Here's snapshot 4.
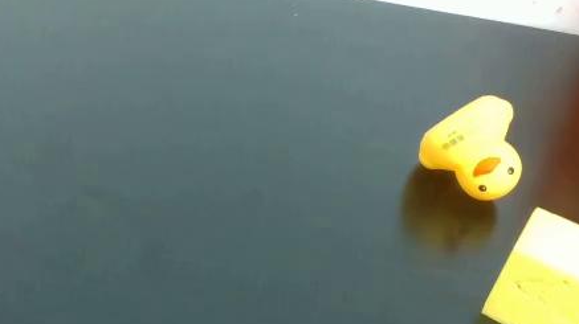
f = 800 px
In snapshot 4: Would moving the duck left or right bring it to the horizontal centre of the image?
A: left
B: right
A: left
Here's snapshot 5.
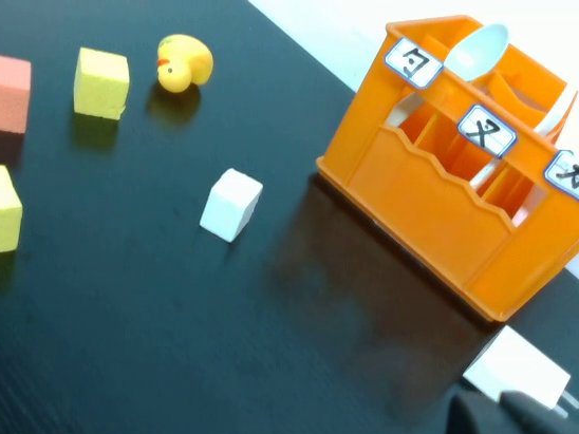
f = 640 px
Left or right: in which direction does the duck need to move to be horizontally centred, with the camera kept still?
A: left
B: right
B: right
